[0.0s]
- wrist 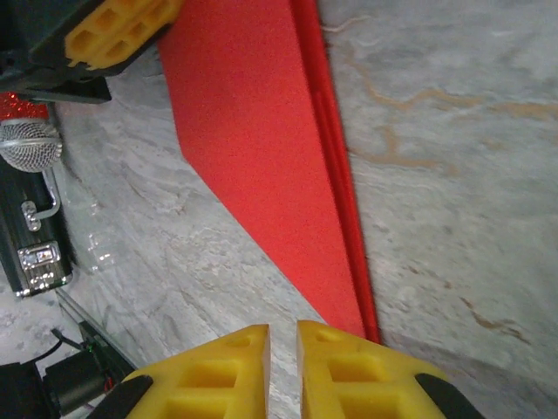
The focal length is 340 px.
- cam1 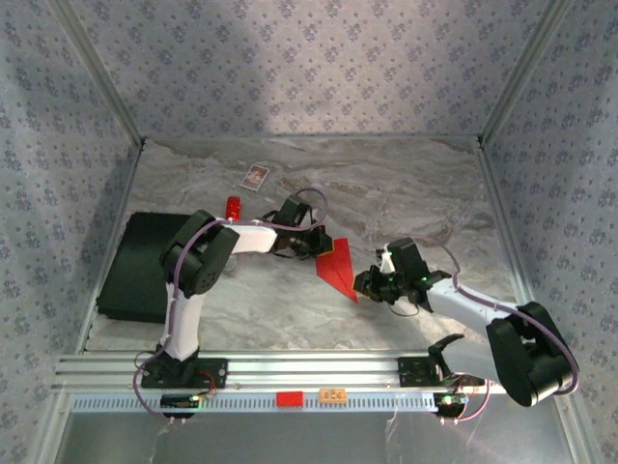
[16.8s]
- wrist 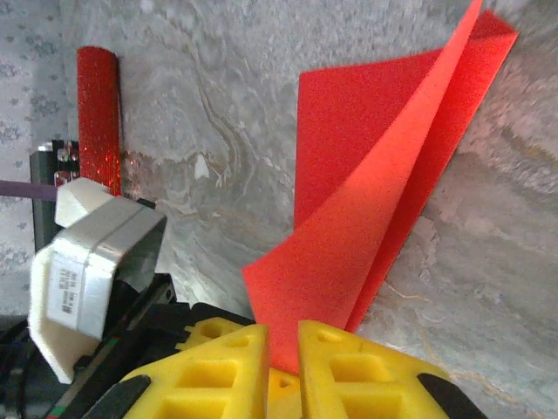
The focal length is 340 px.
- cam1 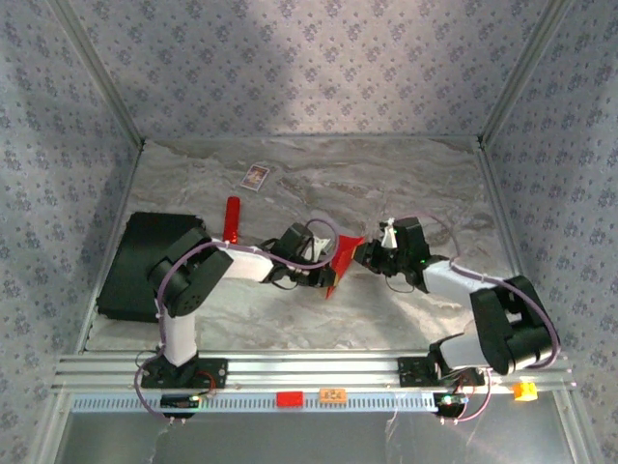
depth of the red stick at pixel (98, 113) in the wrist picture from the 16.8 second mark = 35.4 cm.
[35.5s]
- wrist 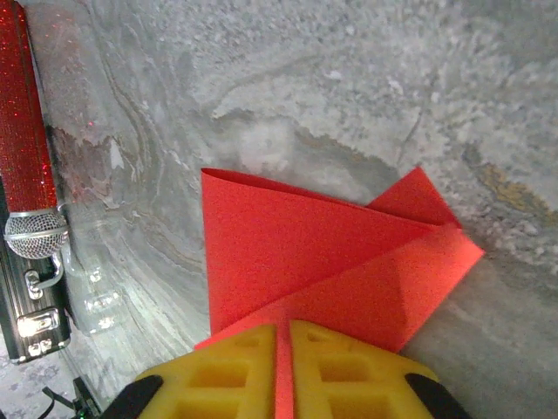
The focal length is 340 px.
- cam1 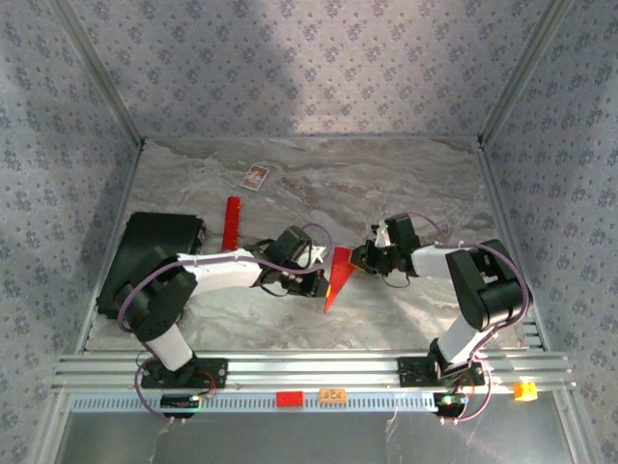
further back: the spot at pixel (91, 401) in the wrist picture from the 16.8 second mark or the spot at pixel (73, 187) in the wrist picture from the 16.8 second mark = The spot at pixel (73, 187) in the wrist picture from the 16.8 second mark.
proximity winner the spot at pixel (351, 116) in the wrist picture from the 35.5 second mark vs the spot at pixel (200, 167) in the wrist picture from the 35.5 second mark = The spot at pixel (351, 116) in the wrist picture from the 35.5 second mark.
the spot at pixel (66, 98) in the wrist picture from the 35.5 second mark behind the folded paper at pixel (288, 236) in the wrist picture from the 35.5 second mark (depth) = 16.2 cm.
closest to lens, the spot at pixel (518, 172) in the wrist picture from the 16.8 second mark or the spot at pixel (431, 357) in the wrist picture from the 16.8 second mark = The spot at pixel (518, 172) in the wrist picture from the 16.8 second mark.
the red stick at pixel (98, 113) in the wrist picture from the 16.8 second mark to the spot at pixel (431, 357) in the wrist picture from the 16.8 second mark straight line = 37.1 cm.
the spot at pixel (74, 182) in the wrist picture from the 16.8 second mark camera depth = 15.3 cm.
